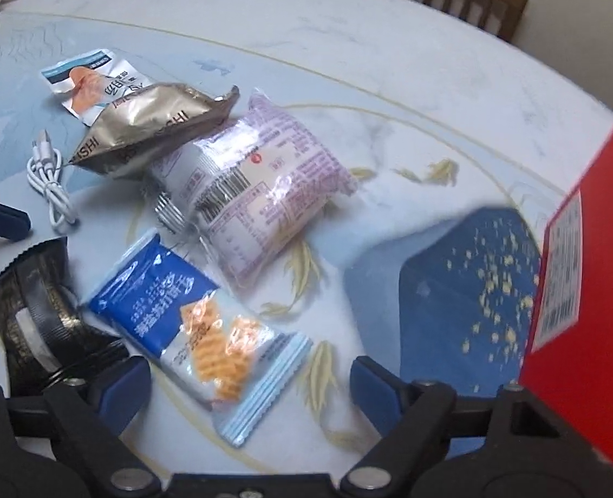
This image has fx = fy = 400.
I want to know how far the blue pouch @ x=163, y=296 is from the camera.
[A] 1 inch [B] 6 inches [C] 3 inches
[B] 6 inches
I want to know how far the cracker pack @ x=206, y=326 is from the camera.
[A] 4 inches [B] 6 inches
[B] 6 inches
I want to know how far the pink pack @ x=261, y=185 is from the camera.
[A] 4 inches [B] 7 inches
[B] 7 inches
I want to know how far pixel x=71, y=125 is from the camera.
[A] 3 inches [B] 9 inches [C] 5 inches [D] 1 inch
[B] 9 inches
I want to know how far pixel x=410, y=157 is from the camera.
[A] 10 inches [B] 5 inches
[A] 10 inches
